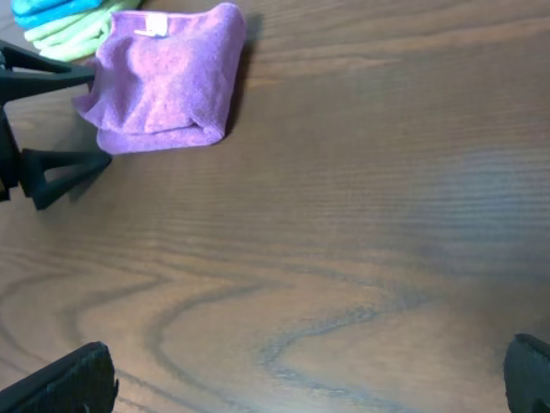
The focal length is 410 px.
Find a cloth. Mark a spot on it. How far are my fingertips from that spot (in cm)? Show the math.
Where the fingertips would meet: at (299, 370), depth ~ 9.5 cm
Cloth: at (156, 103), depth ~ 33.8 cm
Ahead = object depth - fingertip depth = 33.8 - 9.5 = 24.3 cm
Right of the fingertips ~ -12.1 cm
Down from the fingertips ~ -13.4 cm
Straight-line distance = sqrt(ahead**2 + right**2 + down**2) = sqrt(24.3**2 + (-12.1)**2 + (-13.4)**2) = 30.3 cm
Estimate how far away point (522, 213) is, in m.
0.224
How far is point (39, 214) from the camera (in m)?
0.413
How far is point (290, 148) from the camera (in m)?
0.311
